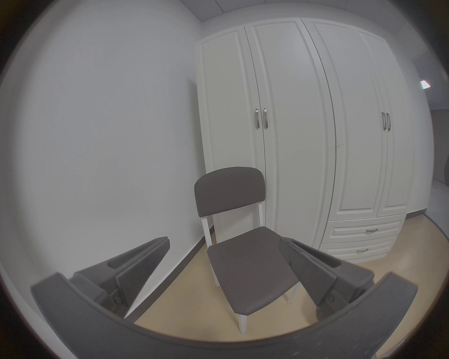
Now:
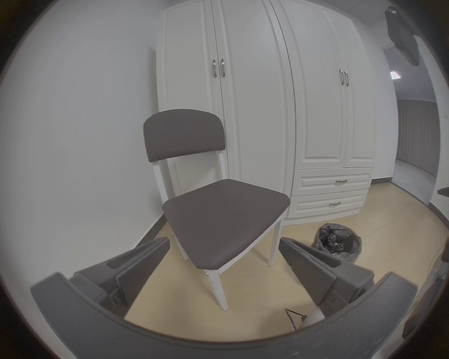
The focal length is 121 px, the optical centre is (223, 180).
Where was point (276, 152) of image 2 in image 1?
[312, 204]
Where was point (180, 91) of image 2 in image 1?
[224, 140]
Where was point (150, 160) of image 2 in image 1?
[200, 216]
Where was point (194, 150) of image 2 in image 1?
[238, 206]
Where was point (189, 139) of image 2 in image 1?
[234, 197]
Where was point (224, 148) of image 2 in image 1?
[263, 199]
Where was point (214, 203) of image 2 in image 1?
[251, 258]
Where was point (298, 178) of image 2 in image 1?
[330, 228]
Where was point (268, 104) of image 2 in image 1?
[309, 158]
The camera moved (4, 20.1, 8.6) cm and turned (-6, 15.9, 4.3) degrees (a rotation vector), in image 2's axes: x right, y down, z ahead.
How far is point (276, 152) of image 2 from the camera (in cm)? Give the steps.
Match in image 1: (312, 204)
Lens distortion: too large to triangulate
Depth ~ 65.0 cm
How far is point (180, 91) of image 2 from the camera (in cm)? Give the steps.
Match in image 1: (224, 140)
Lens distortion: too large to triangulate
Depth ~ 58.4 cm
